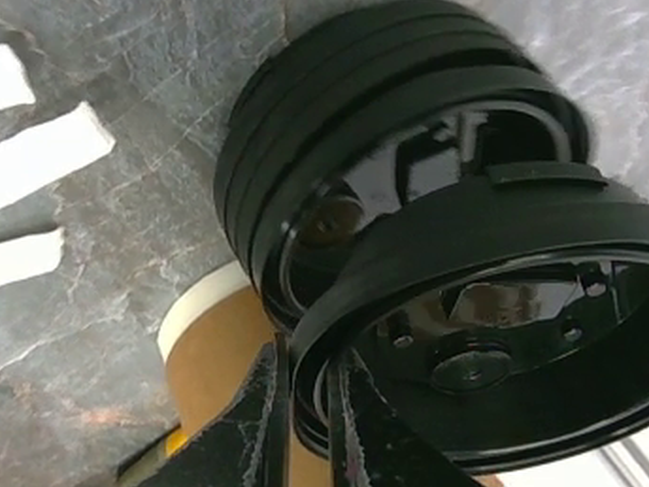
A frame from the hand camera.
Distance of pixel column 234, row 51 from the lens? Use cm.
17.2
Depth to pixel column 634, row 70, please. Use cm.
28.3
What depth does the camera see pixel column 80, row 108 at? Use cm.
14.6
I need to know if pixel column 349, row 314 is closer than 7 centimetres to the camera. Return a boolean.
False
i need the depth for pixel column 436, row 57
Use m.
0.159
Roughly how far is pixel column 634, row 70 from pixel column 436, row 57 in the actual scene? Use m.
0.159
